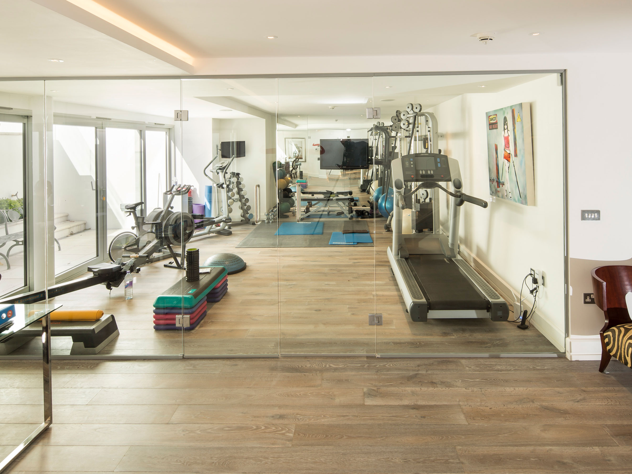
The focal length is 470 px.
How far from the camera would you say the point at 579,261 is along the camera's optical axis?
3480 millimetres

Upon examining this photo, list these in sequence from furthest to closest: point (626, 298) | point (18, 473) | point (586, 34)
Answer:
1. point (626, 298)
2. point (586, 34)
3. point (18, 473)

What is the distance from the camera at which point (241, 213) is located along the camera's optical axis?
3.92m

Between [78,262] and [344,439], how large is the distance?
8.60ft

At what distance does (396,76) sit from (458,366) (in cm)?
228

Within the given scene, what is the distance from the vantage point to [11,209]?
13.3 ft

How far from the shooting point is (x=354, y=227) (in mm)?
3831

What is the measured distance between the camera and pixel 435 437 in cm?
258

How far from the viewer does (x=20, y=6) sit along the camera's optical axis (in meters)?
2.13

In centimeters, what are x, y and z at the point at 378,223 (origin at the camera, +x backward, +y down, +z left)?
(-379, -11, -51)

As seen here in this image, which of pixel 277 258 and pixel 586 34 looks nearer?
pixel 586 34

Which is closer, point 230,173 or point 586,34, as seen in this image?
point 586,34

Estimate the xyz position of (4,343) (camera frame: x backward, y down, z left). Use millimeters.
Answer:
(-3929, 850, 2474)

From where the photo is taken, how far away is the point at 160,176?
12.7ft

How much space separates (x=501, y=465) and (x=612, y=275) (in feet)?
5.96

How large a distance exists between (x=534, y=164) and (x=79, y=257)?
375 cm

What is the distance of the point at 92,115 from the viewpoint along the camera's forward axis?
383 centimetres

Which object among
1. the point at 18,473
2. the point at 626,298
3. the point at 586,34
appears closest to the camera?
the point at 18,473

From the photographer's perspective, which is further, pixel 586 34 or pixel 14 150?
pixel 14 150

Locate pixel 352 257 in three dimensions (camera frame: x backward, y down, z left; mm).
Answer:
(-3842, 169, -303)

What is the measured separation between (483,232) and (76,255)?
3309 mm

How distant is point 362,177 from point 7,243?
2.94 meters

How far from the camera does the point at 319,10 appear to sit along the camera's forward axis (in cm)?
252
